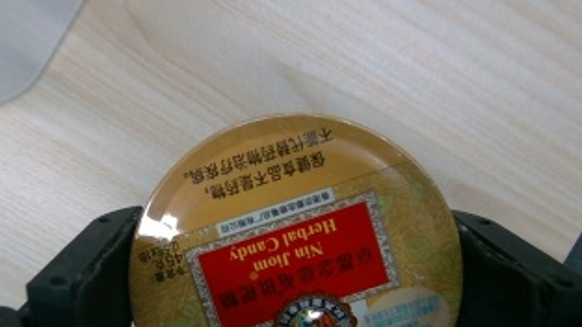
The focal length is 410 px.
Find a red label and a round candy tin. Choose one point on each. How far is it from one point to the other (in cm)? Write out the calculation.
Red label: pixel (318, 255), depth ≈ 7.2 cm
Round candy tin: pixel (296, 275), depth ≈ 7.2 cm
Gap in the image plane ≈ 0.5 cm
Depth gap = 7.2 - 7.2 = 0.0 cm
Total distance = √(gap in the image plane² + depth gap²) = √(0.5² + 0.0²) = 0.5 cm
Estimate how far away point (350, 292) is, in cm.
7.3
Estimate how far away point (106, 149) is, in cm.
15.9
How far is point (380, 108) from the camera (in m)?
0.16
